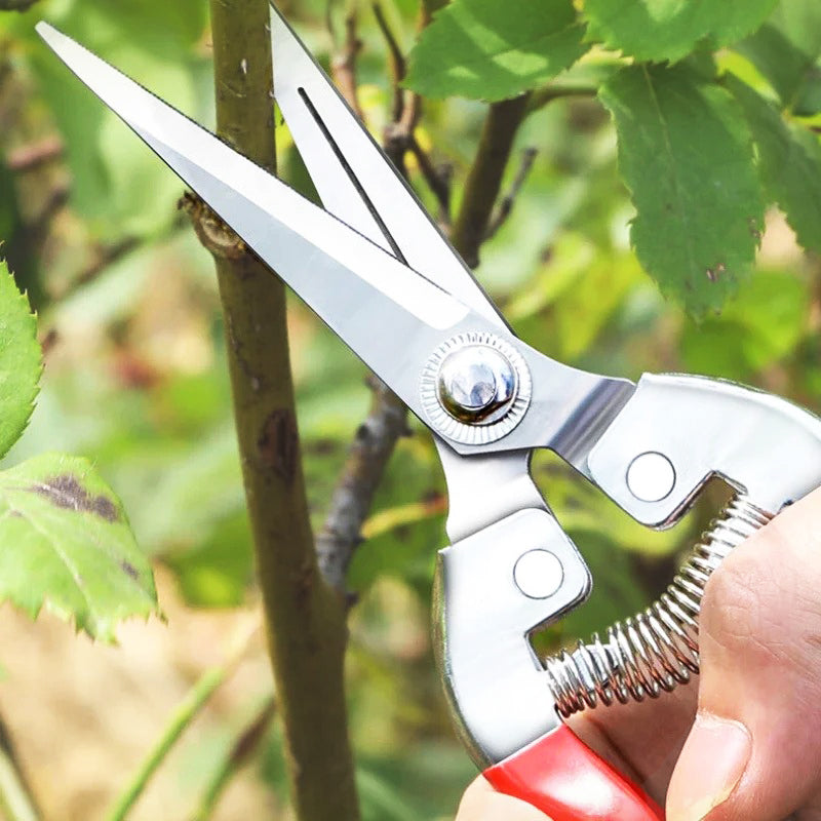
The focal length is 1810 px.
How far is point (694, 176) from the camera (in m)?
0.278
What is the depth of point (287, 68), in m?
0.291
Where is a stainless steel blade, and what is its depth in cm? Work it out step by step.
Position in the image: (349, 273)
Edges: (37, 27), (591, 445)
Size in the image = √((591 − 37)² + (445 − 27)²) = 694 px
Actual size ≈ 10.8 cm
Distance = focal length × actual size ÷ size in the image = 1810 × 10.8 ÷ 694 = 28.2 cm
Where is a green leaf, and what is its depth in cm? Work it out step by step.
Position in the image: (688, 183)
Edges: (657, 66), (718, 308)
Size in the image = √((718 − 657)² + (308 − 66)²) = 250 px
Actual size ≈ 3.8 cm
Distance = focal length × actual size ÷ size in the image = 1810 × 3.8 ÷ 250 = 27.5 cm
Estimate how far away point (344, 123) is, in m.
0.295
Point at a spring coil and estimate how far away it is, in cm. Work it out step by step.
Position in the image: (652, 630)
Edges: (565, 716), (763, 511)
Size in the image = √((763 − 565)² + (716 − 511)²) = 285 px
Actual size ≈ 4.3 cm
Distance = focal length × actual size ÷ size in the image = 1810 × 4.3 ÷ 285 = 27.3 cm
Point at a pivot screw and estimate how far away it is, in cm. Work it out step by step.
Position in the image: (476, 385)
Edges: (439, 373), (515, 397)
Size in the image = √((515 − 439)² + (397 − 373)²) = 80 px
Actual size ≈ 1.3 cm
Distance = focal length × actual size ÷ size in the image = 1810 × 1.3 ÷ 80 = 29.4 cm
